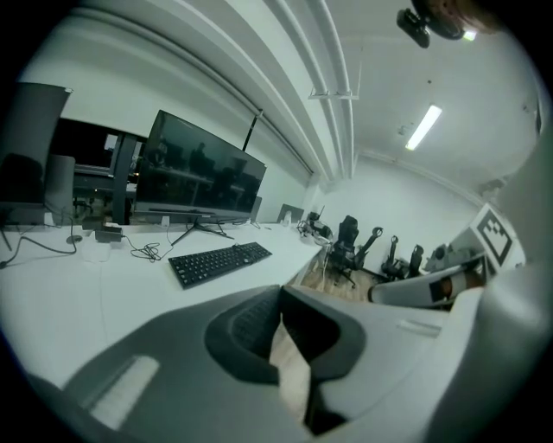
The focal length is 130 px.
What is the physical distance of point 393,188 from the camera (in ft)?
8.804

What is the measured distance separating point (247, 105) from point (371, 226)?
3.494m

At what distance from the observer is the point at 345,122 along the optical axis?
1.115 metres

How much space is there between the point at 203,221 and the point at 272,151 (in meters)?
1.168

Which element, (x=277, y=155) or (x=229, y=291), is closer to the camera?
(x=229, y=291)

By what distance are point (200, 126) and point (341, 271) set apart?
3015 mm

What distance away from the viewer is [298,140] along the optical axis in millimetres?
1506

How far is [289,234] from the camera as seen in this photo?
1307 millimetres

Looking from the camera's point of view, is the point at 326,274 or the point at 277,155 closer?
the point at 277,155

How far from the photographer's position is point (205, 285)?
32.8cm

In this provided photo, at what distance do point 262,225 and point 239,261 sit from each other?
78.3cm

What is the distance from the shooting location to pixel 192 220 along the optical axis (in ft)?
2.061

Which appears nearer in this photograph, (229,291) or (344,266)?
(229,291)

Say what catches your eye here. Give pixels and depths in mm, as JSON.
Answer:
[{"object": "keyboard", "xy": [221, 261], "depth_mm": 438}]

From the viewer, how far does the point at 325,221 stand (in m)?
3.444

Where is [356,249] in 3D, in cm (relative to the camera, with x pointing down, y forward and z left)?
(56.9, 236.1, -151.8)

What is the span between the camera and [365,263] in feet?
9.685

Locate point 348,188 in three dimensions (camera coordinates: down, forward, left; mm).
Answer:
(-895, 3231, -1841)
